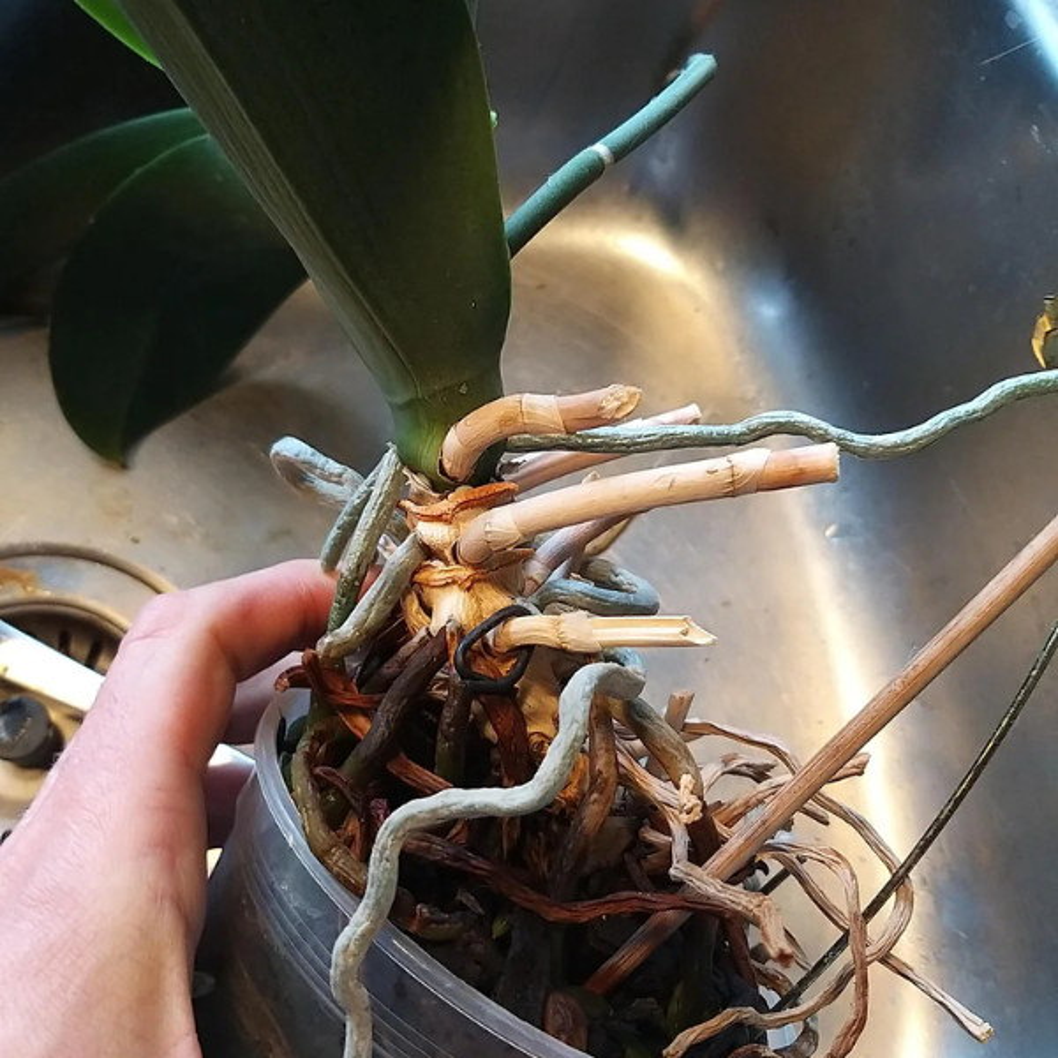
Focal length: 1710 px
### camera to the green orchid leaf at [164, 295] distance pls
The camera sees the green orchid leaf at [164, 295] at a depth of 44.6 centimetres.

